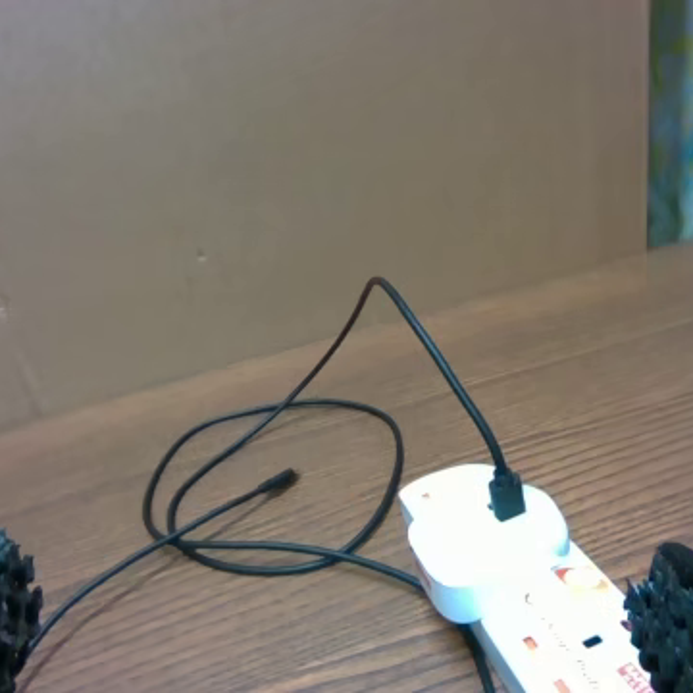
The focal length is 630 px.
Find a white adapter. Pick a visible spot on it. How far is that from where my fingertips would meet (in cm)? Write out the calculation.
Where the fingertips would meet: pixel (344, 572), depth: about 9.5 cm
White adapter: pixel (514, 584), depth: about 26.9 cm
Forward = object depth - fingertip depth = 26.9 - 9.5 = 17.4 cm
Right of the fingertips: about 7.3 cm
Down from the fingertips: about 6.9 cm
Total distance = sqrt(forward^2 + right^2 + down^2) = sqrt(17.4^2 + 7.3^2 + 6.9^2) = 20.1 cm
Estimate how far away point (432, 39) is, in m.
0.558
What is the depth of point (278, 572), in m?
0.355
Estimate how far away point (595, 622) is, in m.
0.257
